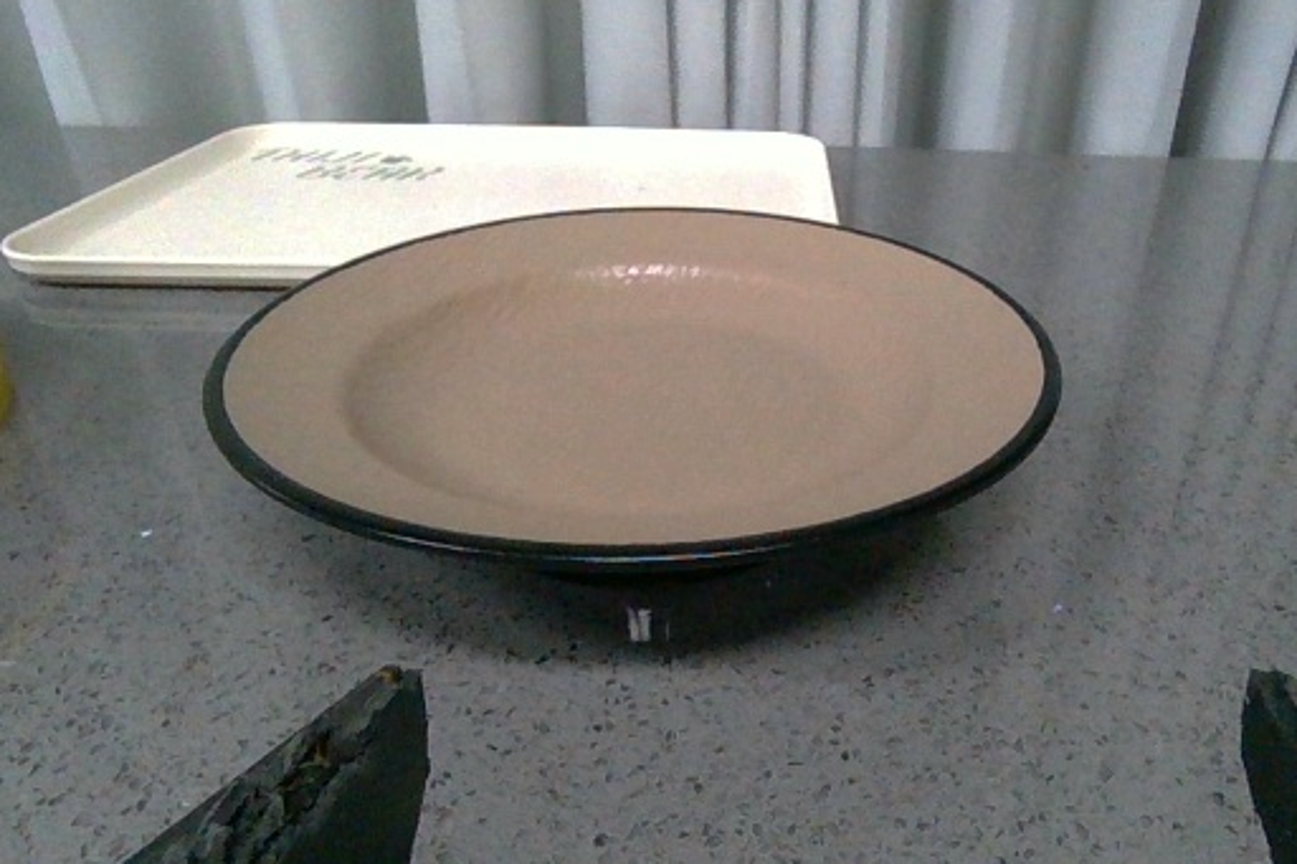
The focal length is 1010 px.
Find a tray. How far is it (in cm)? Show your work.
Position in the image: (264, 206)
Endpoints: (37, 220), (825, 168)
Size in the image = sqrt((825 - 37)**2 + (220 - 168)**2) = 790 px
True size ~ 40.7 cm
Distance = focal length * true size / size in the image = 1010 * 40.7 / 790 = 52.0 cm
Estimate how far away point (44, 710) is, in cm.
22.1
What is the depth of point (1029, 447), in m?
0.229
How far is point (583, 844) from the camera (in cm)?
19.0
